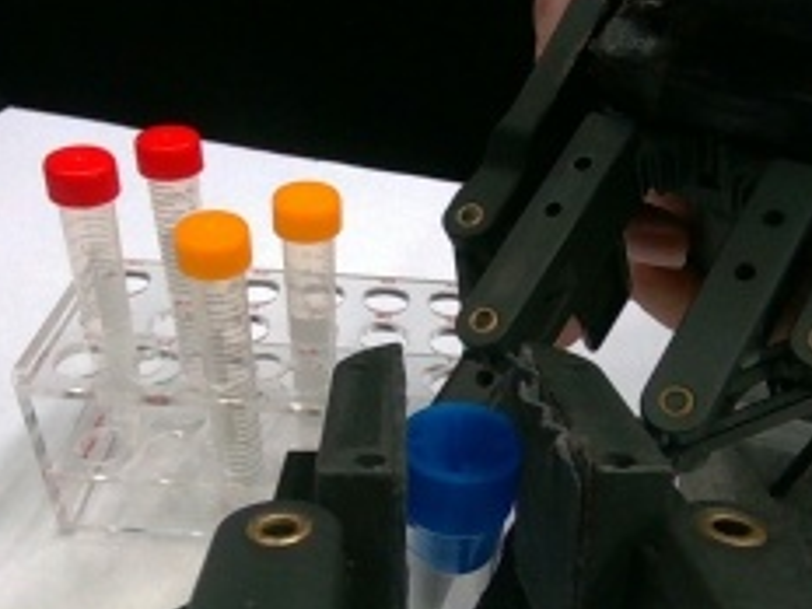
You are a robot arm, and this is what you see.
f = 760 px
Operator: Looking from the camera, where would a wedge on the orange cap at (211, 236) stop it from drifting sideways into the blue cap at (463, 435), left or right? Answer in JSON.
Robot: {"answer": "right"}
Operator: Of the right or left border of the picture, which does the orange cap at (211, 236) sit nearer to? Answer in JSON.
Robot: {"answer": "left"}
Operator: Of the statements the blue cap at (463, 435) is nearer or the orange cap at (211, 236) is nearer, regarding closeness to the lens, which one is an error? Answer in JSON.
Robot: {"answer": "the orange cap is nearer"}
